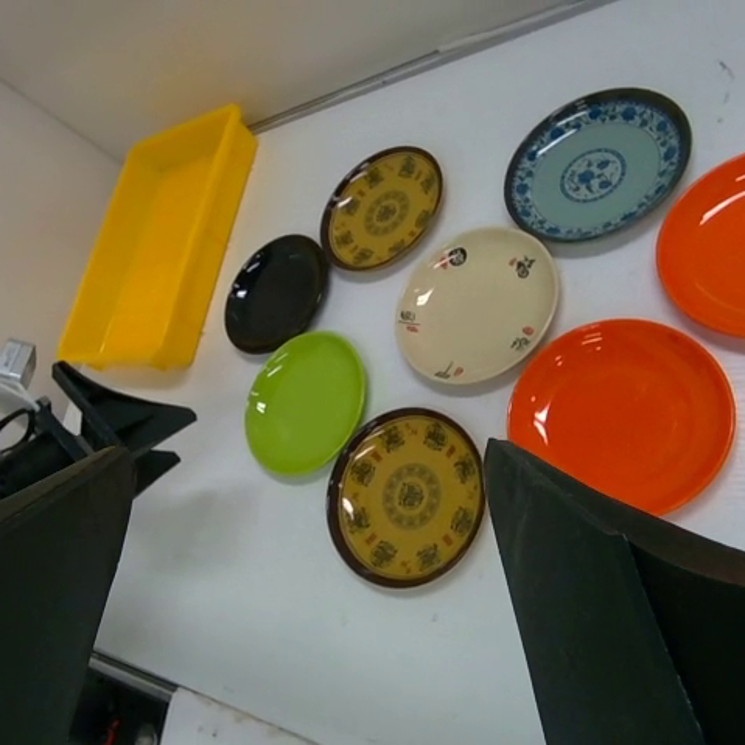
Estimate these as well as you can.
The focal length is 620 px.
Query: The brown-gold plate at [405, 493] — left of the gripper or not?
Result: no
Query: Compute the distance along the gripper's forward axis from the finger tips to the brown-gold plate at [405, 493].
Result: about 17.8cm
